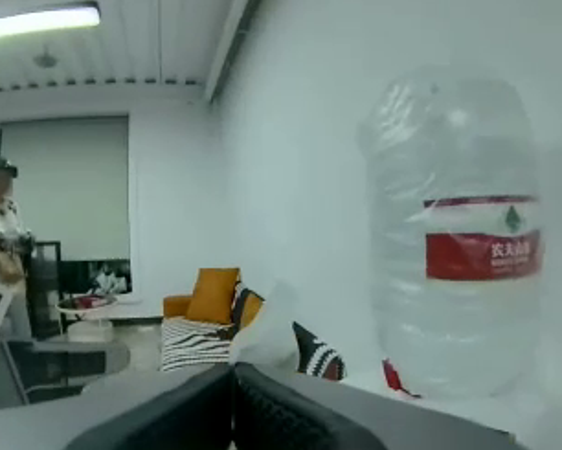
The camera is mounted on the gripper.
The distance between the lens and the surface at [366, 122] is 42.9 cm.
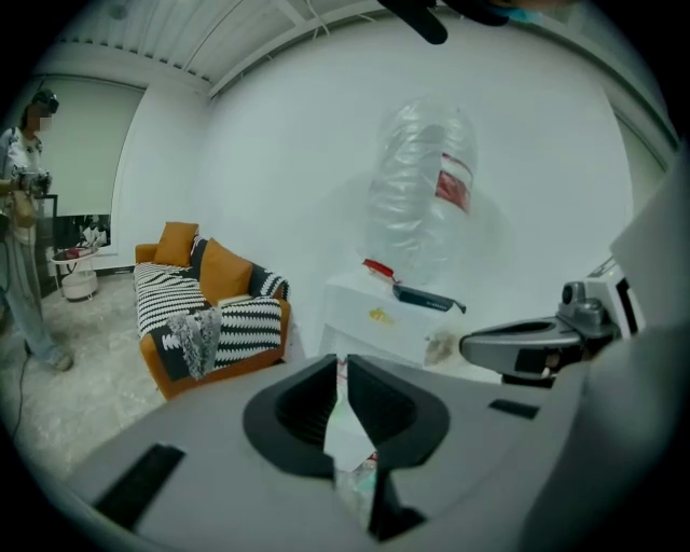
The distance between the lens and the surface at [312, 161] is 71.3 cm.
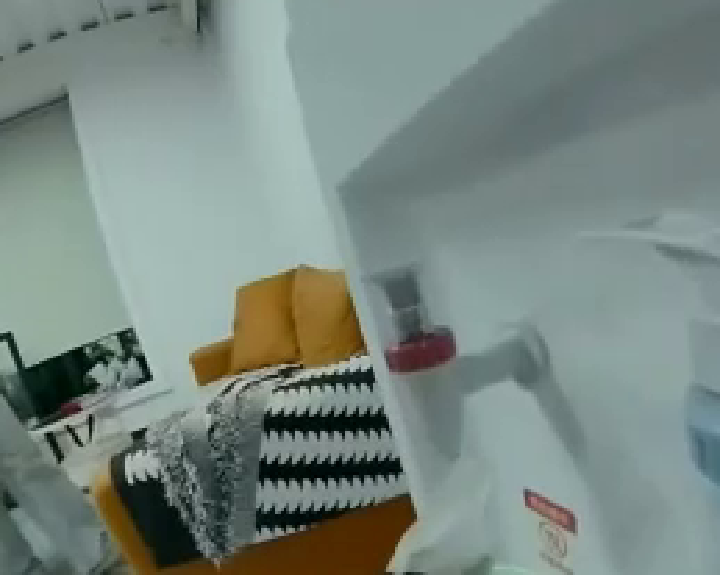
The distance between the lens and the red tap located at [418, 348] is 13.1 cm.
